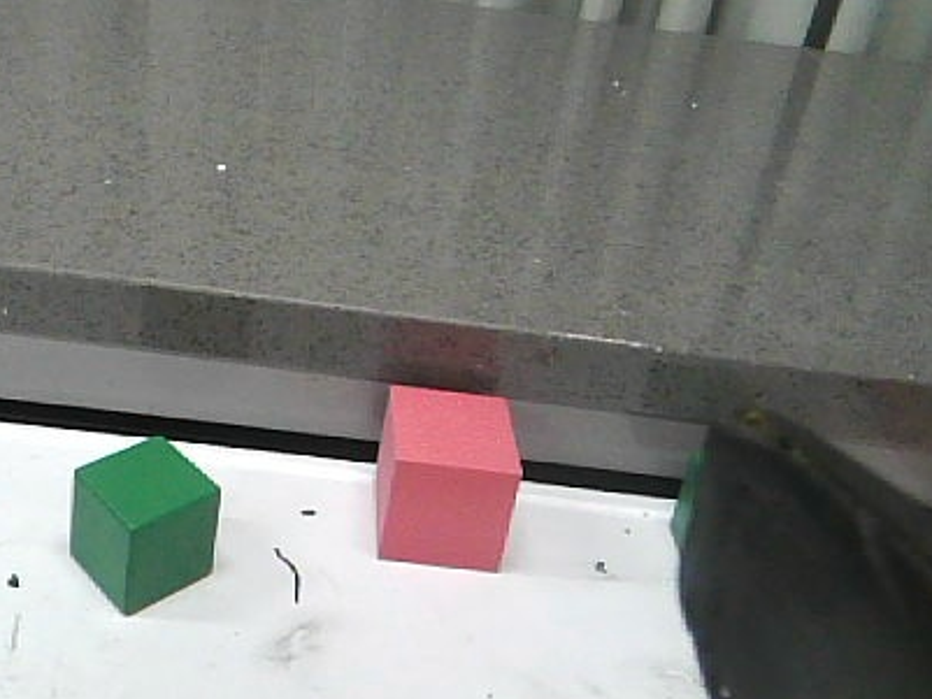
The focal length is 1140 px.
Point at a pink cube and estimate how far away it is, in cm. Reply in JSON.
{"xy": [452, 460], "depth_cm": 52.7}
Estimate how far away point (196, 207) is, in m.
0.654
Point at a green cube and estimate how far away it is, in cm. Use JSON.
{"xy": [147, 507], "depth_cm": 49.1}
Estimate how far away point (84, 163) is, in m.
0.690
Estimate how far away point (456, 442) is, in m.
0.540
